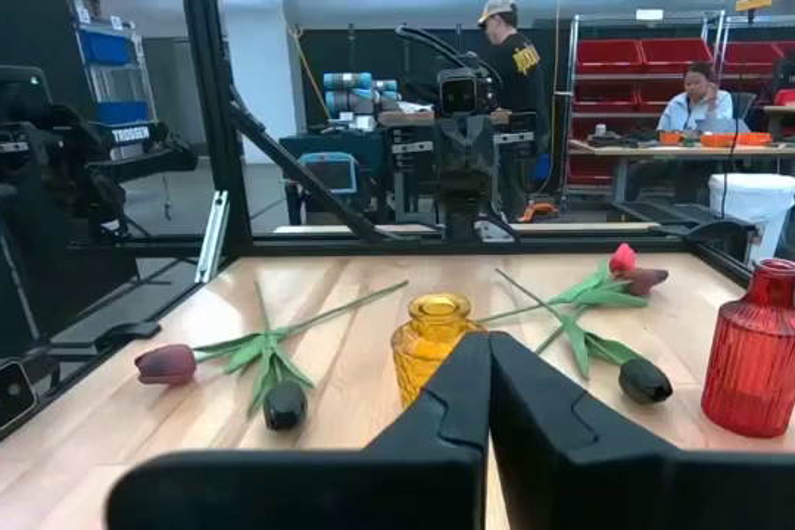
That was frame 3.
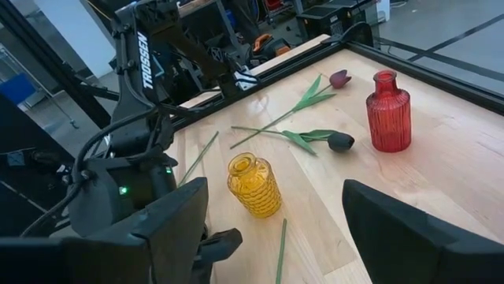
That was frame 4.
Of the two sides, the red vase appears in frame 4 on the right.
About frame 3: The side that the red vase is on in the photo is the right.
